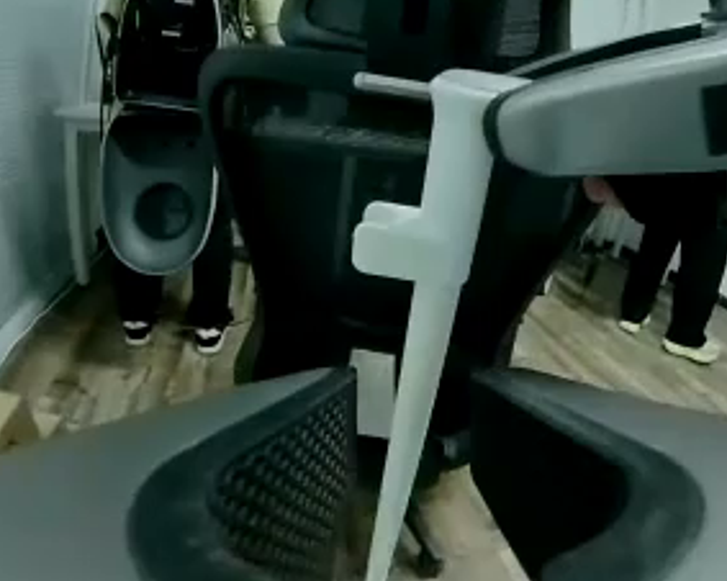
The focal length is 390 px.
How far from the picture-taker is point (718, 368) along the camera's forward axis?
1.58 m

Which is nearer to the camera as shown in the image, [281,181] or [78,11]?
[281,181]

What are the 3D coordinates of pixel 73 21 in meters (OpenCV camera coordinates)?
(-1.269, -1.002, 1.200)

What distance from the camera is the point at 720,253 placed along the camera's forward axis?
1.36 meters

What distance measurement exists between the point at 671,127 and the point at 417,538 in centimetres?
105.1

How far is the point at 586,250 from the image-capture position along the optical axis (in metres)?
2.85

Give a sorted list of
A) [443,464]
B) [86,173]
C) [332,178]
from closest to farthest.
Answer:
[332,178] < [443,464] < [86,173]

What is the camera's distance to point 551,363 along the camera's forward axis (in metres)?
1.59

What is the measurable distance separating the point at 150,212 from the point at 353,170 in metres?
0.95

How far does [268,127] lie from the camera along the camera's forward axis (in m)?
0.41

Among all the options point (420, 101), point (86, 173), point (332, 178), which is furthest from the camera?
point (86, 173)

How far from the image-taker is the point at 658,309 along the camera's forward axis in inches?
83.11

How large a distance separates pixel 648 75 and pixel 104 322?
5.786 ft

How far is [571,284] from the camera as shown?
92.68 inches

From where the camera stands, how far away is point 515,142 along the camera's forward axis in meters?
0.10

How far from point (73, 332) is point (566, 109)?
5.643 feet

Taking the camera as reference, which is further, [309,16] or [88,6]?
[88,6]

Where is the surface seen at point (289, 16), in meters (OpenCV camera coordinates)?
(-0.095, -0.301, 0.368)

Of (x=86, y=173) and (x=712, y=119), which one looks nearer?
(x=712, y=119)

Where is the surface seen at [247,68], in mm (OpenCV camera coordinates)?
(-131, -228, 366)

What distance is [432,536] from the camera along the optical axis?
0.92 metres

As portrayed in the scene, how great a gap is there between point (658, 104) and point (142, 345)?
1.61m

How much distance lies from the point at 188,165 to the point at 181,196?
9.6 centimetres
